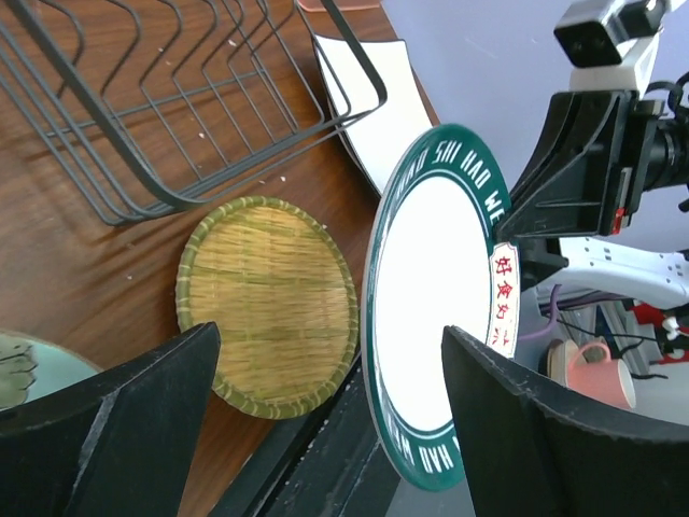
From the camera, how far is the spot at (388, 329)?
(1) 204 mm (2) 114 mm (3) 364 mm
1
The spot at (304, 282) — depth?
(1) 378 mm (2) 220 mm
1
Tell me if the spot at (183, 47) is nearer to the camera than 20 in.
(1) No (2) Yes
2
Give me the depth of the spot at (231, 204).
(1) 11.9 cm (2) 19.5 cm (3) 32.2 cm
3
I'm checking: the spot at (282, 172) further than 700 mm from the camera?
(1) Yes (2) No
2
